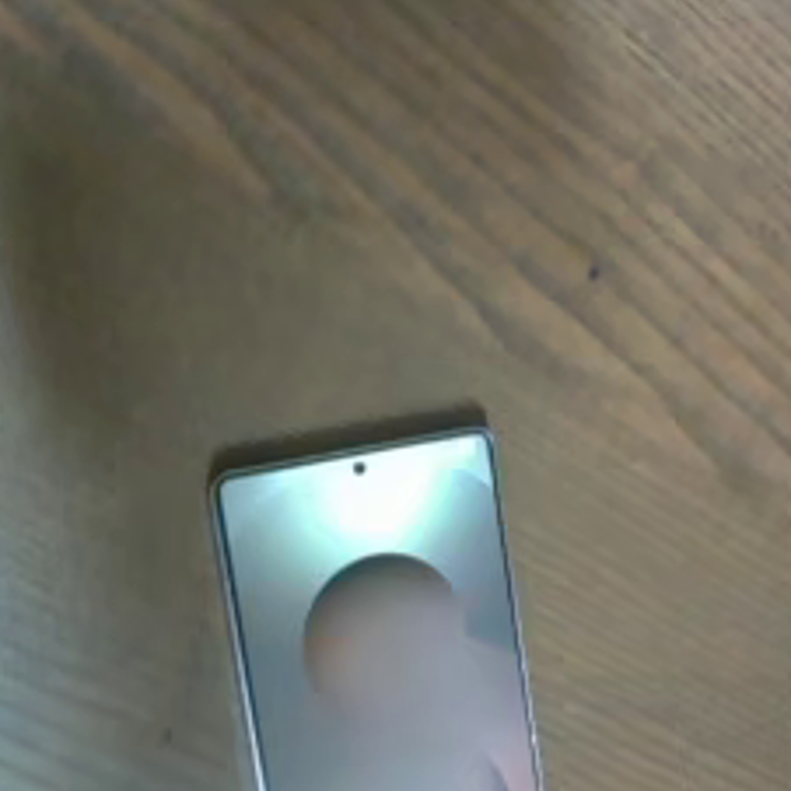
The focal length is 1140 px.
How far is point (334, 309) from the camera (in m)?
0.303
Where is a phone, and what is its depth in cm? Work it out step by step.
Location: (362, 530)
Edges: (258, 765), (532, 724)
Size in pixels = sqrt((532 - 258)**2 + (765 - 724)**2) = 277 px
Real size ~ 7.6 cm
Depth = focal length * real size / size in pixels = 1140 * 7.6 / 277 = 31.3 cm
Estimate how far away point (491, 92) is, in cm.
32.2
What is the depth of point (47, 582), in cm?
27.3
